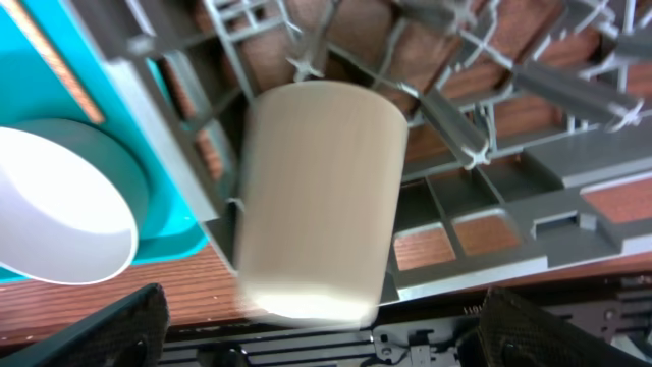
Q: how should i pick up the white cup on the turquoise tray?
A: gently, by its sides or rim
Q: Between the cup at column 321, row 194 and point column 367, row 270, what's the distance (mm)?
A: around 33 mm
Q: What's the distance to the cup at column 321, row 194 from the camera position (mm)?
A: around 122 mm
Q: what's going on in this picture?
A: a gripper is over a grey dish rack with a pale cup in it, next to a white cup on a turquoise tray, all on a wooden surface.
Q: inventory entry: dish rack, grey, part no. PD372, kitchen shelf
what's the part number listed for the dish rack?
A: PD372
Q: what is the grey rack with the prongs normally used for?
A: it's used for holding dishes while they dry.
